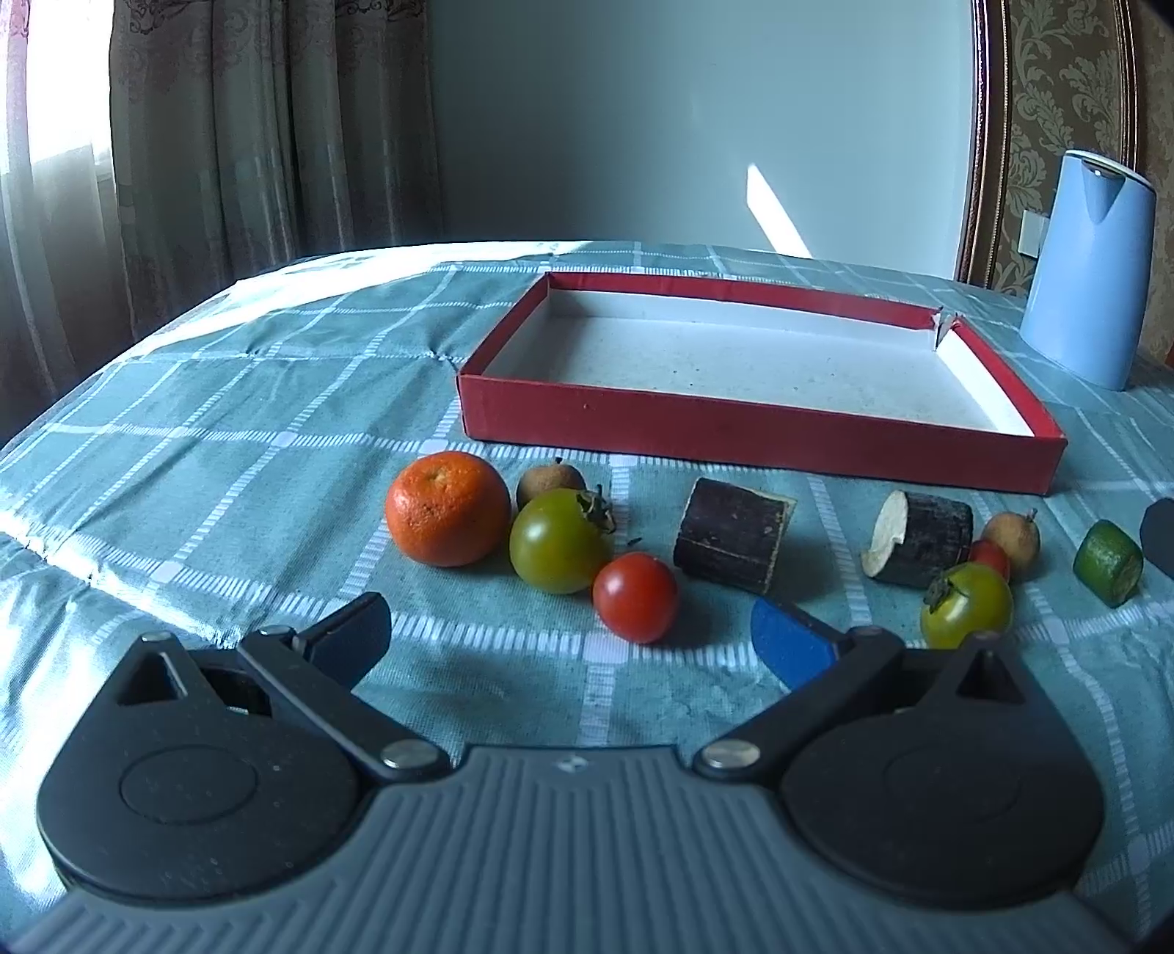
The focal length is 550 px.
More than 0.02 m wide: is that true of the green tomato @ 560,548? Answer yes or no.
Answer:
yes
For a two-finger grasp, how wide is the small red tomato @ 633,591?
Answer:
I'd say 2.6 cm.
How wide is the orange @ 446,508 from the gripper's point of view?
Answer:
Something like 4.4 cm.
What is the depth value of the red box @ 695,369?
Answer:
Looks like 31.6 cm.
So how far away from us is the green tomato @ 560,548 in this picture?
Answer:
Around 16.4 cm.
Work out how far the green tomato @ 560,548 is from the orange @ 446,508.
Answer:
Around 4.1 cm.
